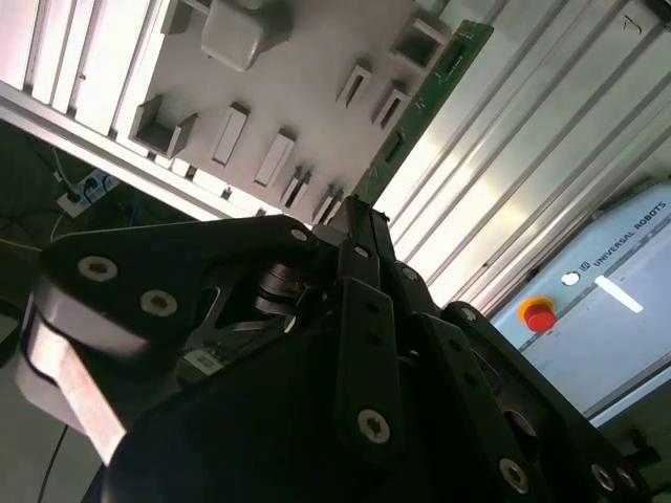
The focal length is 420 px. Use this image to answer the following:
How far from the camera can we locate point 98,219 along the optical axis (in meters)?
1.37

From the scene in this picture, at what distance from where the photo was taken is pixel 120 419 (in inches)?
2.53

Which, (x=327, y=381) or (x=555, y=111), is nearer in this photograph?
(x=327, y=381)

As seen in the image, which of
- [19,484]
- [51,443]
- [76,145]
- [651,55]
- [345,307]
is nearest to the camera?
[345,307]

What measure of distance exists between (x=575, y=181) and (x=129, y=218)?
1.33 metres

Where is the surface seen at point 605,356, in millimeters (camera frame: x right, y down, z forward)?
(317, 127, 480)

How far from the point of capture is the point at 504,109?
37.0 centimetres

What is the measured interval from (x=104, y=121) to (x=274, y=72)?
6.76 inches

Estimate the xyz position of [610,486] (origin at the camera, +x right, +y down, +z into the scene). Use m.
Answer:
(0.054, 0.047, 0.080)

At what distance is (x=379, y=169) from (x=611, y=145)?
321 mm

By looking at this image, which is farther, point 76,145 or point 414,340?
point 76,145

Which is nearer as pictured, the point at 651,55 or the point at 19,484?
the point at 651,55

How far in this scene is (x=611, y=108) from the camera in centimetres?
36.5

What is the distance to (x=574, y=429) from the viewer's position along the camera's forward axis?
9.2 centimetres

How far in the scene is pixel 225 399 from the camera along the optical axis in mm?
66

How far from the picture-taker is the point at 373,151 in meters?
0.39

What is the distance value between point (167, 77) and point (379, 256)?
313mm

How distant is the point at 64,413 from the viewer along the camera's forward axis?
0.269 feet

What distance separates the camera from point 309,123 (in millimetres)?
375

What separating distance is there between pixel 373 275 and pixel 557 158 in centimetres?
35.0

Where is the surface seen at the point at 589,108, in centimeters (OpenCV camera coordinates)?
(22.7, -12.4, 36.5)

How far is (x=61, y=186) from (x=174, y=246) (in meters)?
1.51

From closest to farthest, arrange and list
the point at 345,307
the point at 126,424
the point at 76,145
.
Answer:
the point at 126,424
the point at 345,307
the point at 76,145
